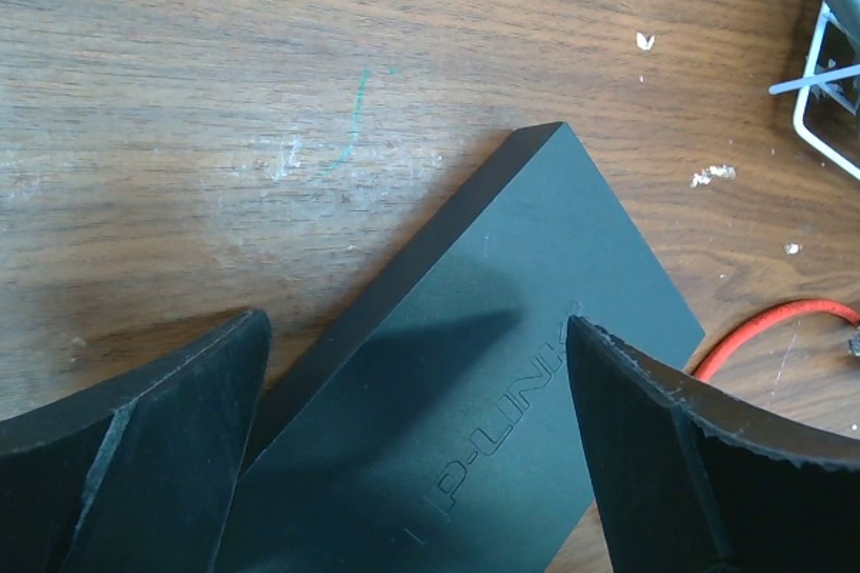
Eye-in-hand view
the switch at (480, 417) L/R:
Right.
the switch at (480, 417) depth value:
15.8 cm.
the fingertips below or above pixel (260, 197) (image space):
Below.
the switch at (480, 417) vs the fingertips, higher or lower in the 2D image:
Lower.
